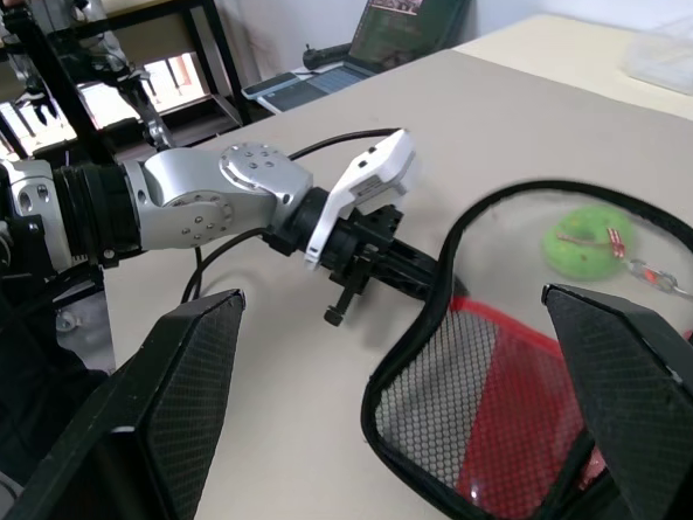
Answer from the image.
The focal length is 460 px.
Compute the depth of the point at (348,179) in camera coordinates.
30.0 cm from the camera.

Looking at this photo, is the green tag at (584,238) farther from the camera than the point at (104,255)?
Yes

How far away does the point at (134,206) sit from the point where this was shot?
Approximately 27.4 cm.

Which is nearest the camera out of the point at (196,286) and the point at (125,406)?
That would be the point at (125,406).

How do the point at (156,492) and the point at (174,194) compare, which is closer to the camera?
It's the point at (156,492).

